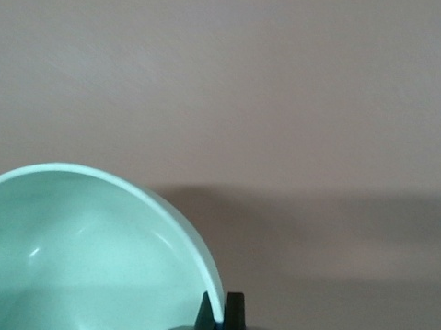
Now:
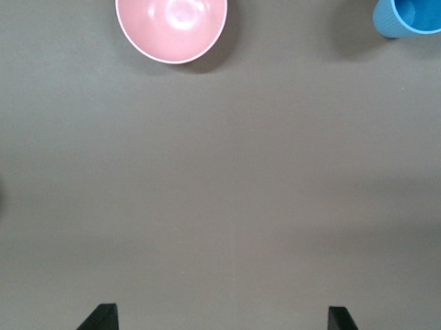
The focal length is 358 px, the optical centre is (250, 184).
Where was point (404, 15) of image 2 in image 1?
out of view
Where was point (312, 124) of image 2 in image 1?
out of view
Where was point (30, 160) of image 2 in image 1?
out of view
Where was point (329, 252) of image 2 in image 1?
out of view
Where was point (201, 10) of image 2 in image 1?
out of view
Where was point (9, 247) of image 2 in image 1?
out of view
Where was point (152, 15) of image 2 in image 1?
out of view
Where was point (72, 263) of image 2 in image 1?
out of view
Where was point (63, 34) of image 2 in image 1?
out of view
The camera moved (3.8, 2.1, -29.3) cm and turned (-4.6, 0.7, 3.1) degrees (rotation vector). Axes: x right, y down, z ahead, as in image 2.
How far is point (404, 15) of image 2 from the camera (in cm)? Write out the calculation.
In image 1: out of view, so can't triangulate
Depth: about 46.8 cm
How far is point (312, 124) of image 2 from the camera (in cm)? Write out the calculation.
In image 1: out of view, so can't triangulate
Depth: about 50.4 cm
